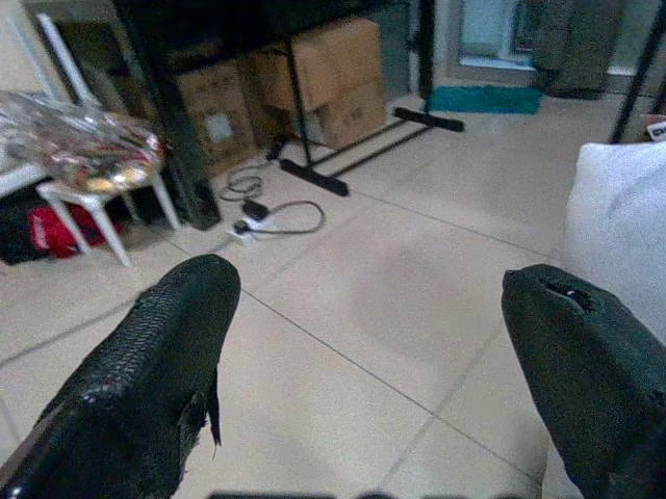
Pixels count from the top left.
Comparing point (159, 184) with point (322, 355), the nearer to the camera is point (322, 355).
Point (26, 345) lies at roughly 103.2 centimeters from the camera.
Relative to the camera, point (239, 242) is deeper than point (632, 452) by 119.9 centimeters.
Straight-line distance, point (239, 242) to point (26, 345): 58.6 centimeters.
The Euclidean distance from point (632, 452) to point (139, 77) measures 125.5 centimeters.
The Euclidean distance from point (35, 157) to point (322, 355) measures 90.3 centimeters.
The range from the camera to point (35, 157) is 109.2 centimeters.
